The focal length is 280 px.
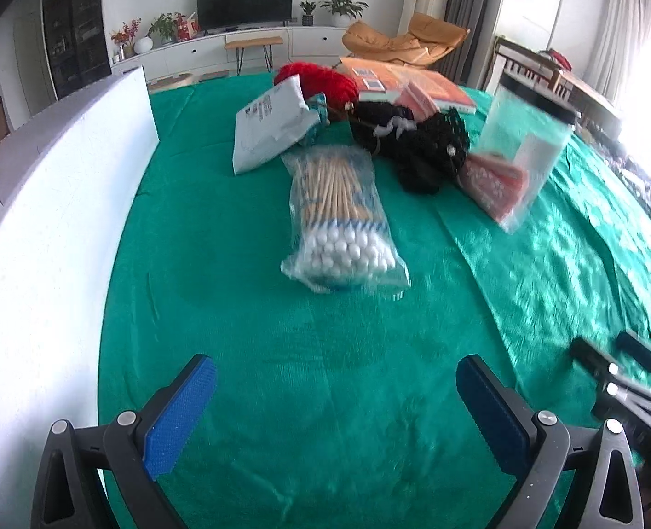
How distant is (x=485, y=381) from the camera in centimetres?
8.0

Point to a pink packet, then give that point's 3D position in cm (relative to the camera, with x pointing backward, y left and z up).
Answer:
[497,184], at (-20.1, -14.4, 6.9)

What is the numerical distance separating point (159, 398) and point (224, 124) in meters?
0.30

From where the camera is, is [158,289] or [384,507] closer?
[384,507]

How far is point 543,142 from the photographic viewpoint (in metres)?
0.17

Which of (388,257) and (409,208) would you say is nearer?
(388,257)

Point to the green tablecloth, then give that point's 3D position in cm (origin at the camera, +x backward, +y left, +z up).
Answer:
(285,373), at (-13.1, 2.0, -5.3)

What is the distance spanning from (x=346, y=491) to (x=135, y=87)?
0.34 meters

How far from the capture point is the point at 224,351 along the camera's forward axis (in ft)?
0.44

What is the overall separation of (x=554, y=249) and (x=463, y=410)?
0.18m

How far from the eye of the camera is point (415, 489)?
9.6cm

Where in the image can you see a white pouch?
[269,126]

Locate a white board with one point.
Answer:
(41, 216)

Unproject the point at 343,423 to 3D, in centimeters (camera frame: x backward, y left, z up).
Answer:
(-11.7, -0.8, -7.4)

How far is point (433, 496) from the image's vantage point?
0.09 metres

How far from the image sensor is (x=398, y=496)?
94mm

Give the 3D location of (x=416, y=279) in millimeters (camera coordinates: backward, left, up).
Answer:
(-169, -56, -9)

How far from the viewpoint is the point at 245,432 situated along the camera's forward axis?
0.363 ft

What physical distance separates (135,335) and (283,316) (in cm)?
9.0

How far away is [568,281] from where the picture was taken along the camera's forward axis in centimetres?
17.6

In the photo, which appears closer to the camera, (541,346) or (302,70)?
(541,346)
